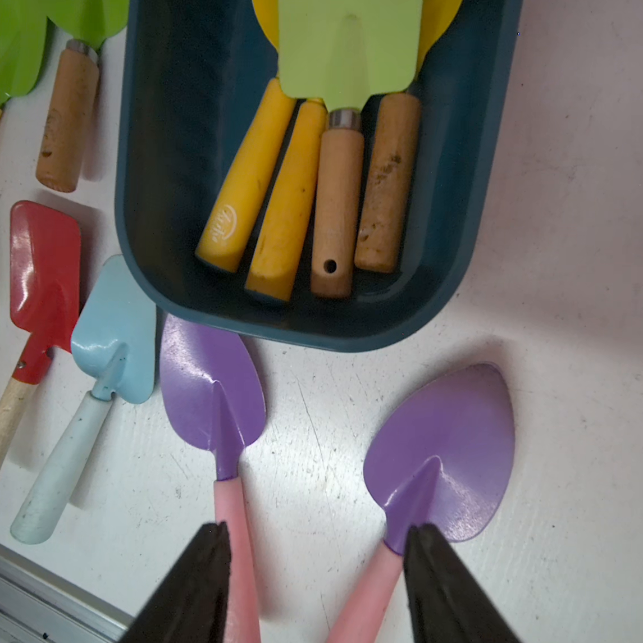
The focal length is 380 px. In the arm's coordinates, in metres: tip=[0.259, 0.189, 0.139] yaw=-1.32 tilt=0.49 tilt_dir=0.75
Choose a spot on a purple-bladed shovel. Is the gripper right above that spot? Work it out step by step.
Purple-bladed shovel: pixel (210, 384)
Spot straight below the gripper: (384, 419)
Gap right in the picture ~ -0.112 m
Gap up in the picture ~ 0.012 m
Picture right, in the arm's axes = (cos(yaw), sin(yaw)) = (cos(-1.32), sin(-1.32)) = (0.248, -0.969)
Picture up, in the arm's axes = (-sin(yaw), cos(yaw)) = (0.969, 0.248)
Move = gap right * picture right + gap up * picture up = -0.112 * (0.248, -0.969) + 0.012 * (0.969, 0.248) = (-0.016, 0.112) m
New position = tip + move = (0.259, 0.189) + (-0.016, 0.112) = (0.243, 0.301) m
Distance to move = sqrt((-0.016)**2 + 0.112**2) = 0.113 m
Lined up (within 0.02 m)? 0.113 >= 0.02, so no
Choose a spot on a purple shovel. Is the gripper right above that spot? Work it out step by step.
Purple shovel: pixel (439, 457)
Spot straight below the gripper: (384, 419)
Gap right in the picture ~ 0.030 m
Gap up in the picture ~ -0.018 m
Picture right, in the arm's axes = (cos(yaw), sin(yaw)) = (cos(-1.32), sin(-1.32)) = (0.248, -0.969)
Picture up, in the arm's axes = (-sin(yaw), cos(yaw)) = (0.969, 0.248)
Move = gap right * picture right + gap up * picture up = 0.030 * (0.248, -0.969) + (-0.018) * (0.969, 0.248) = (-0.010, -0.034) m
New position = tip + move = (0.259, 0.189) + (-0.010, -0.034) = (0.249, 0.155) m
Distance to move = sqrt((-0.010)**2 + (-0.034)**2) = 0.035 m
Lined up (within 0.02 m)? 0.035 >= 0.02, so no
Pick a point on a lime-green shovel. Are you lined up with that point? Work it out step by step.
Lime-green shovel: pixel (4, 19)
Spot straight below the gripper: (384, 419)
Gap right in the picture ~ -0.264 m
Gap up in the picture ~ 0.247 m
Picture right, in the arm's axes = (cos(yaw), sin(yaw)) = (cos(-1.32), sin(-1.32)) = (0.248, -0.969)
Picture up, in the arm's axes = (-sin(yaw), cos(yaw)) = (0.969, 0.248)
Move = gap right * picture right + gap up * picture up = -0.264 * (0.248, -0.969) + 0.247 * (0.969, 0.248) = (0.174, 0.317) m
New position = tip + move = (0.259, 0.189) + (0.174, 0.317) = (0.433, 0.506) m
Distance to move = sqrt(0.174**2 + 0.317**2) = 0.362 m
Lined up (within 0.02 m)? 0.362 >= 0.02, so no
